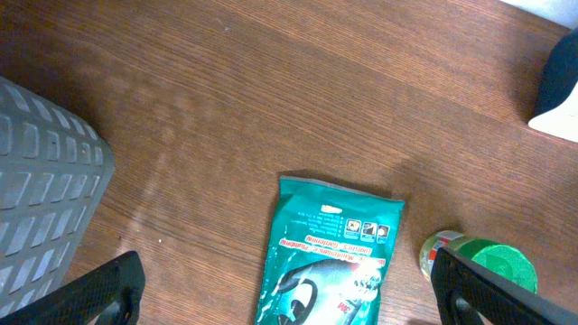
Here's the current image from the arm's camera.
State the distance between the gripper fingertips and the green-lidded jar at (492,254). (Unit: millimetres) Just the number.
246

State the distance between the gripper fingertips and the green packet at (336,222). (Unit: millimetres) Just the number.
224

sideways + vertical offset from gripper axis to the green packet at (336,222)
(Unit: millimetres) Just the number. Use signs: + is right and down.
(50, 122)

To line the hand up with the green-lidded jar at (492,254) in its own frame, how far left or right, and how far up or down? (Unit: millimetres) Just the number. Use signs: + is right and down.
(179, 113)

